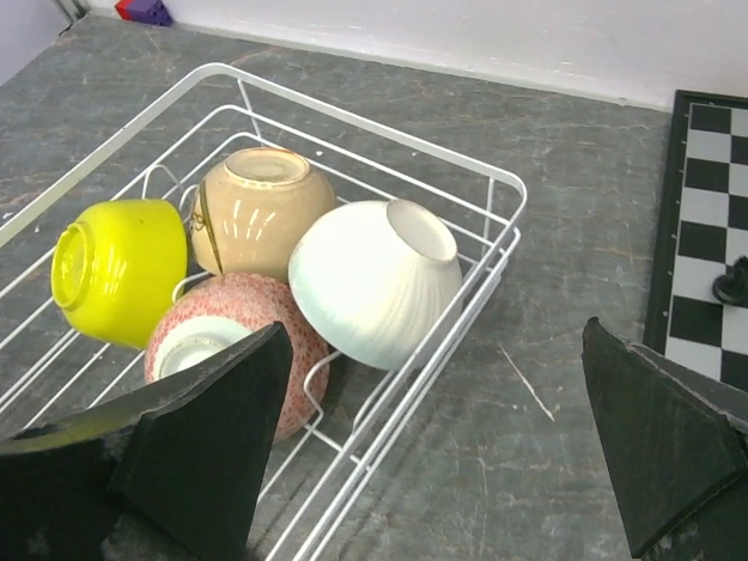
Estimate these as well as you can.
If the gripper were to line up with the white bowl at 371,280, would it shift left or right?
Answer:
Left, I think.
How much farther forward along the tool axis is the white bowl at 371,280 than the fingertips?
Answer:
About 10.0 centimetres along the axis.
